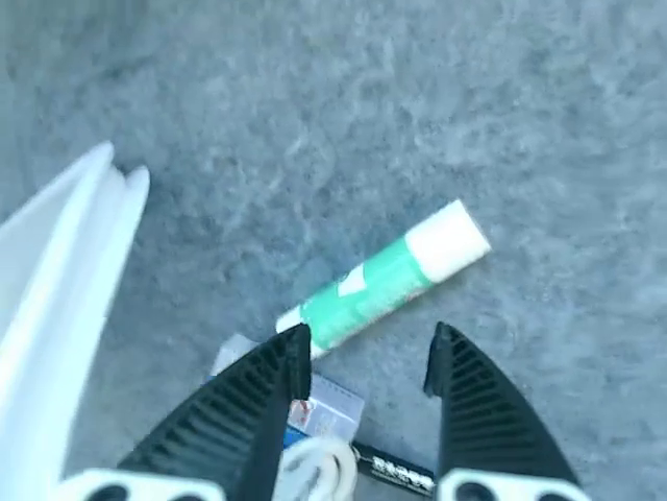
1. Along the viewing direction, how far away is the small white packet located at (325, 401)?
approximately 0.179m
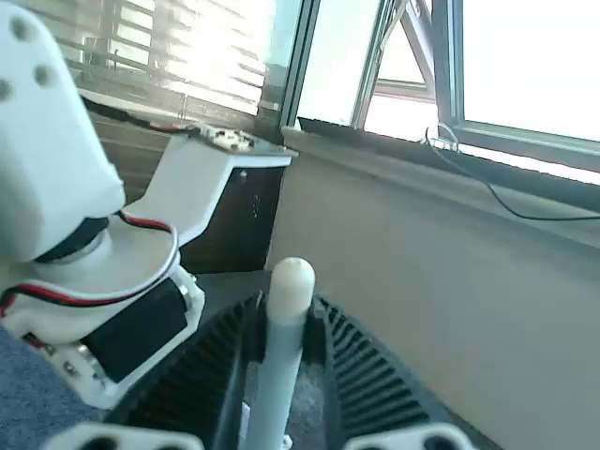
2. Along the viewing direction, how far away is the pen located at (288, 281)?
approximately 0.120m
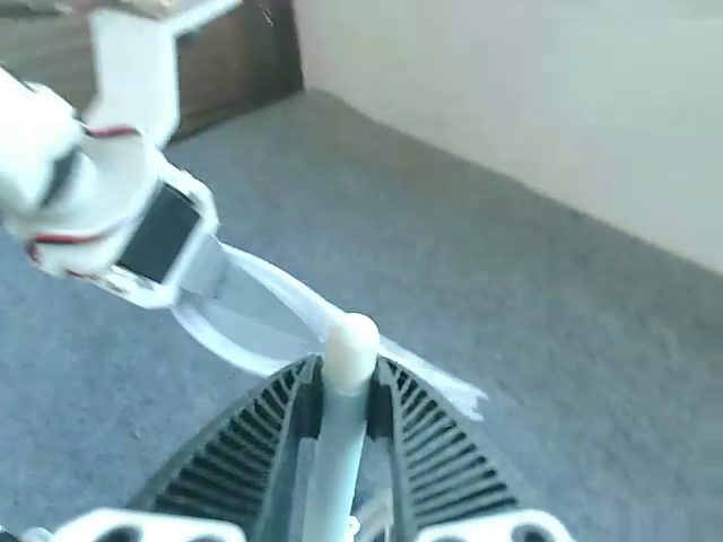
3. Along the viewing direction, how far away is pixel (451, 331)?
approximately 0.438m
